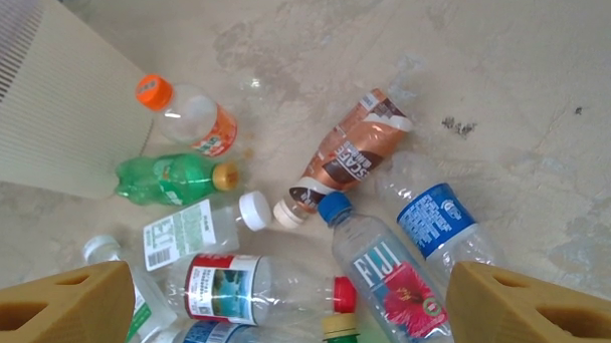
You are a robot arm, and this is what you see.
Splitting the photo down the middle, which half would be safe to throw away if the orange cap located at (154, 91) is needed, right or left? right
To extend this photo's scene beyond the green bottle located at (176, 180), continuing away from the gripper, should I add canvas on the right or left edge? left
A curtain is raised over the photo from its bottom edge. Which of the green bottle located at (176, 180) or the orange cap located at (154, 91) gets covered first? the green bottle
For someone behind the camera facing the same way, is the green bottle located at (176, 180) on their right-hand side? no
